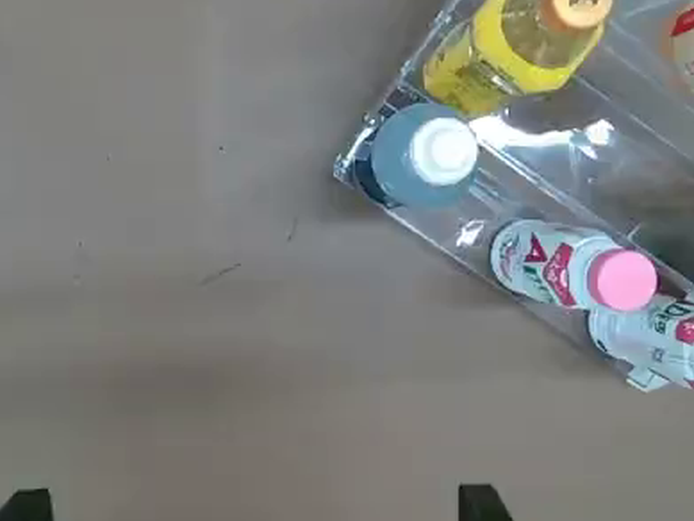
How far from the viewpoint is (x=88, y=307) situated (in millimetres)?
618

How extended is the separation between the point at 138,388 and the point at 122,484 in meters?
0.094

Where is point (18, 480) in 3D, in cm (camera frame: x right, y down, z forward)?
(-30.7, 20.7, 62.8)

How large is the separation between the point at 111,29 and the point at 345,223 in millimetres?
271

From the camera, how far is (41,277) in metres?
0.611

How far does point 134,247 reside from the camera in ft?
2.021

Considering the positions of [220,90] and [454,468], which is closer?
[220,90]

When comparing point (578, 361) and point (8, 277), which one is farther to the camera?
point (578, 361)

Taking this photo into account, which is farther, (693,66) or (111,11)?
(111,11)

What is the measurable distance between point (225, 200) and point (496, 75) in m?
0.304

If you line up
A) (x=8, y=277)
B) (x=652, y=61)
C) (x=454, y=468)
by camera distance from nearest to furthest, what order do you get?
(x=652, y=61) < (x=8, y=277) < (x=454, y=468)

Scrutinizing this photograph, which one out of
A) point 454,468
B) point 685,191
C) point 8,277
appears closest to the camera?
point 685,191

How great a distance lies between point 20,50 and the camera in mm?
590

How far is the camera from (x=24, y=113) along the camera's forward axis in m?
0.596

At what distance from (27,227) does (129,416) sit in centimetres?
19.7

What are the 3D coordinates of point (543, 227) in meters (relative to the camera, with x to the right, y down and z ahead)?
(0.155, -0.026, 0.560)

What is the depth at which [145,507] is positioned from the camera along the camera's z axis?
64.0 cm

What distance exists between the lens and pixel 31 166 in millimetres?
601

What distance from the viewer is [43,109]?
23.50 inches

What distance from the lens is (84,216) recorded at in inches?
24.00

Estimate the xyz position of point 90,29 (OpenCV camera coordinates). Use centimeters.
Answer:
(-22.8, -20.5, 59.4)

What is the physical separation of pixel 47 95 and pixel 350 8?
282 mm

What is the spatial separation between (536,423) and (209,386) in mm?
308
